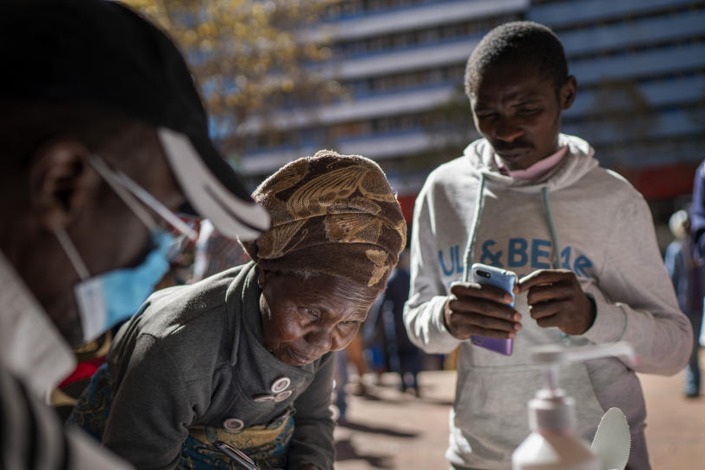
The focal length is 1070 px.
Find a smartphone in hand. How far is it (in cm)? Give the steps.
Pixel: (500, 283)
Edges: (493, 266), (496, 352)
Apparent size = √((496 − 493)² + (352 − 266)²) = 86 px
True size ≈ 13.1 cm
Distance = focal length × true size ÷ apparent size = 1070 × 13.1 ÷ 86 = 163.0 cm
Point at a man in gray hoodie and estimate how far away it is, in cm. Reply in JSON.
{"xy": [552, 263], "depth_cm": 177.9}
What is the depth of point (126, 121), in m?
1.111
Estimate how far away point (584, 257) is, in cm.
177.1
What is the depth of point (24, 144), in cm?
106.9
